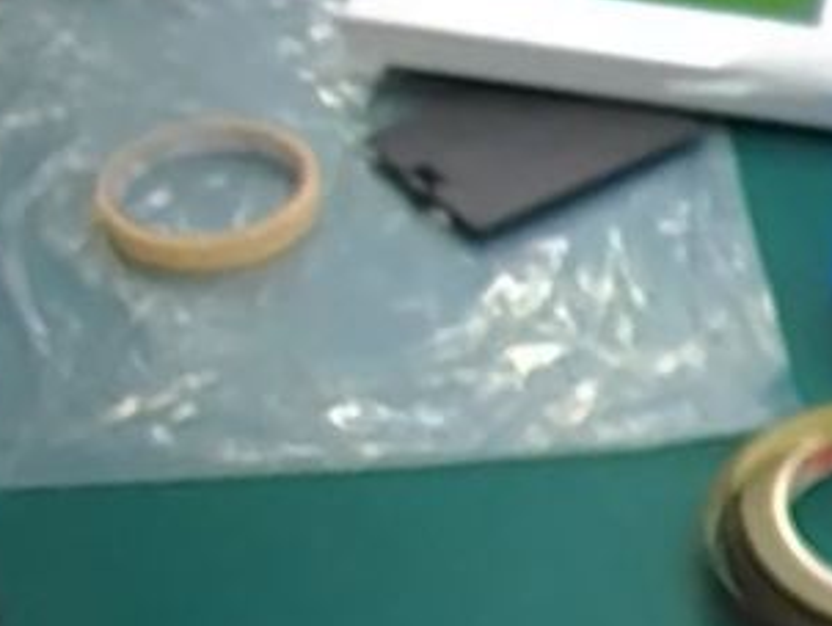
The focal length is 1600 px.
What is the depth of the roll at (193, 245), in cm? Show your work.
Endpoints: (92, 199), (321, 197)
Physical size ≈ 9.2 cm
Size in pixels = sqrt((321 - 92)^2 + (199 - 197)^2) = 229 px
Distance = focal length * physical size / size in pixels = 1600 * 9.2 / 229 = 64.3 cm
